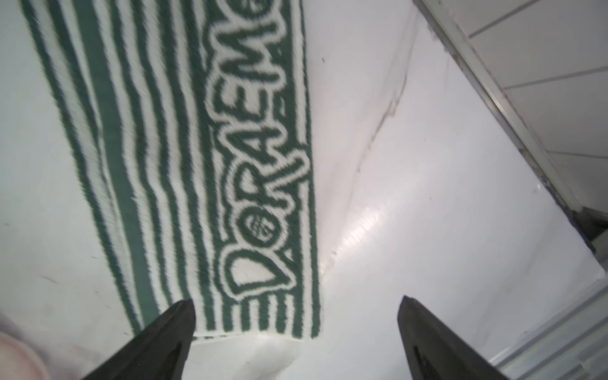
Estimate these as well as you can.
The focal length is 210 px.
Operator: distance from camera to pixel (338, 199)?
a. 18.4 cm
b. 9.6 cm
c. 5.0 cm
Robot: a.
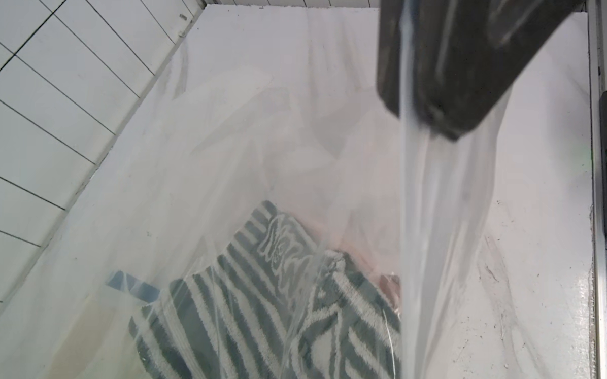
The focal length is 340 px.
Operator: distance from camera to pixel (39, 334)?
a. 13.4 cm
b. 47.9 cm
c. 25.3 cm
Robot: b.
